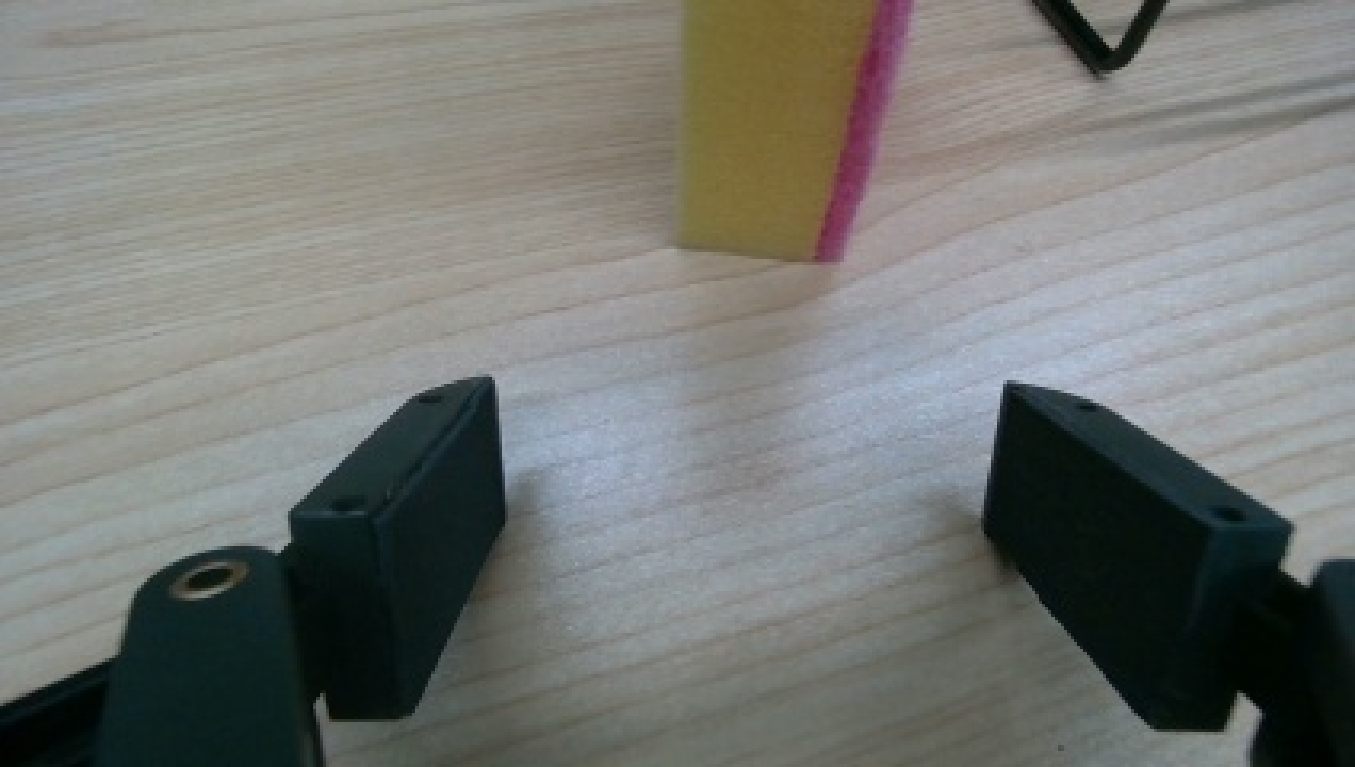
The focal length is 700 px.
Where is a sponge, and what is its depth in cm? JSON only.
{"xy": [794, 59], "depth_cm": 9.3}
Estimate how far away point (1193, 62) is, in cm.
15.6
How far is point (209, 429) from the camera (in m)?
0.11
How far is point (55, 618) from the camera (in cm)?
9.8
